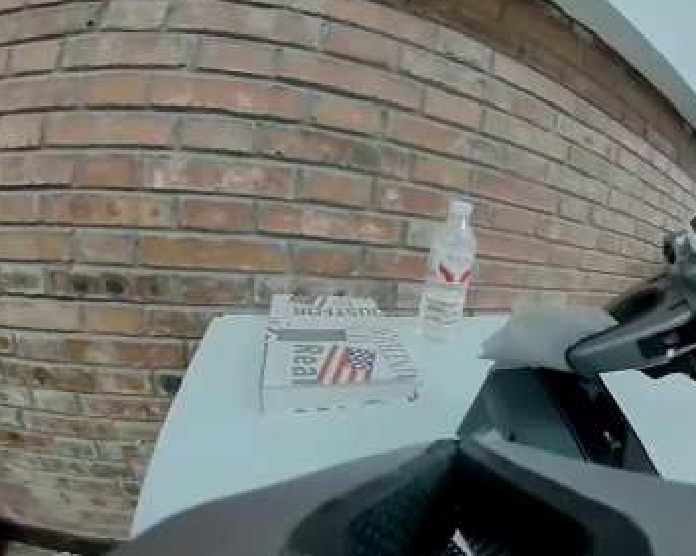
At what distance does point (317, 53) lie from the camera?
43.8 centimetres

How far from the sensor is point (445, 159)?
1.680ft

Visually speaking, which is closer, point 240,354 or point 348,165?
point 240,354

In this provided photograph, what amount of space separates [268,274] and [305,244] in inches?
3.05

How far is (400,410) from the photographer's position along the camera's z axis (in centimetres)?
31.2

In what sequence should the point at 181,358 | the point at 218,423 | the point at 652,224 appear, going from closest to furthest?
the point at 218,423, the point at 181,358, the point at 652,224

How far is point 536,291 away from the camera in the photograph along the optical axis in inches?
24.62

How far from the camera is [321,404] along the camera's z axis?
31.0 centimetres

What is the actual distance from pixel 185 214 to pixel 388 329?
354 mm

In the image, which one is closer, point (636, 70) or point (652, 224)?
point (636, 70)

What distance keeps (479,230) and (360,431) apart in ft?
1.462

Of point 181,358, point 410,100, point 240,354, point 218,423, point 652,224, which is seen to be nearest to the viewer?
point 218,423

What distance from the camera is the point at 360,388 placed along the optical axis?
0.311 metres

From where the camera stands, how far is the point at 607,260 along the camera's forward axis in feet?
2.114

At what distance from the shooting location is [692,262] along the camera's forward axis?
0.400 ft

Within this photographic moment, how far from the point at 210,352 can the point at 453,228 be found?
376 mm

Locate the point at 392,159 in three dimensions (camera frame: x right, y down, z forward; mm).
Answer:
(68, -201, 500)

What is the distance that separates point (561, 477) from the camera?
0.059 metres

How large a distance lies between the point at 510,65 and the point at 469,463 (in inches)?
26.31

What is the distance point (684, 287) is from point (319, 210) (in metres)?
0.481

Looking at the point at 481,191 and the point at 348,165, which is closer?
the point at 348,165

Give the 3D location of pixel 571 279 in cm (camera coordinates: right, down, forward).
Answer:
(55.7, -0.2, 63.6)

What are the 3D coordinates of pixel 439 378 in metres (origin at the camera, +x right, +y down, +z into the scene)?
(0.115, 0.133, 0.377)
